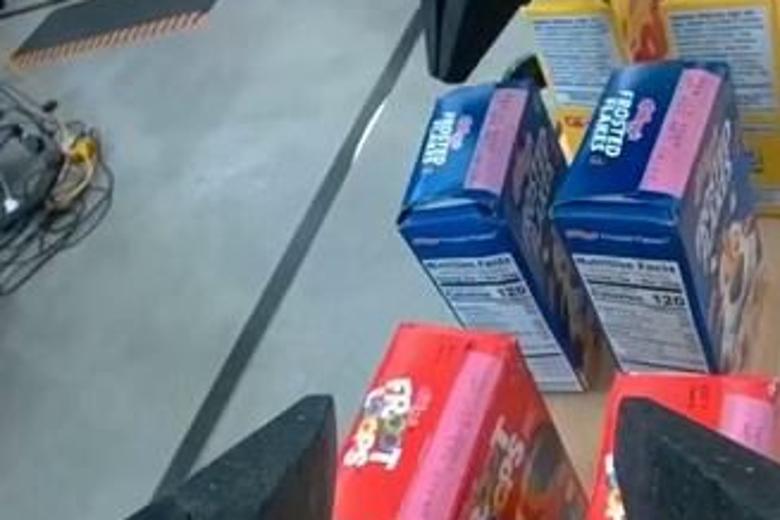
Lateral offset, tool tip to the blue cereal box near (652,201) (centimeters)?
Around 6.3cm to the right.
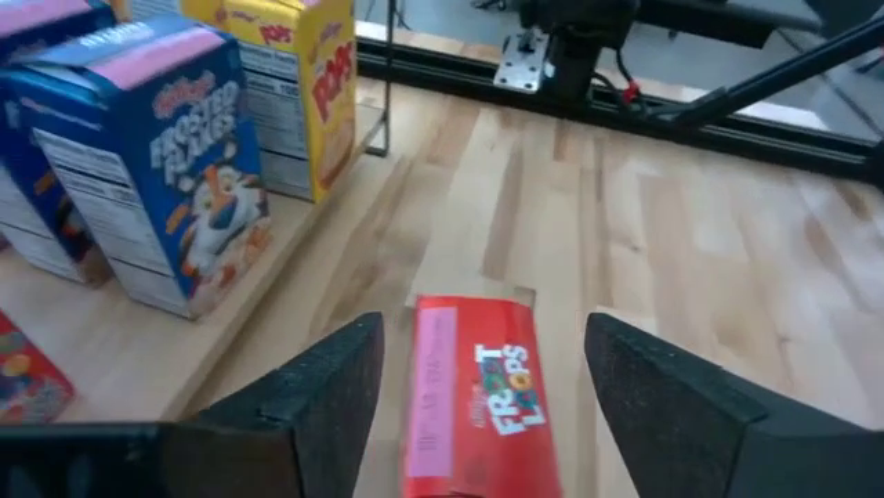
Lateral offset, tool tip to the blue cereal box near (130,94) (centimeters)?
Around 11.7cm to the left.
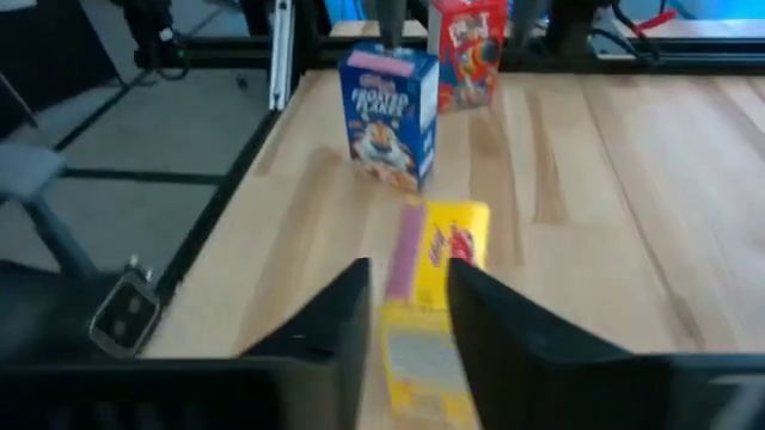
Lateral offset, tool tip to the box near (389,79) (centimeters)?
Around 0.5cm to the left.
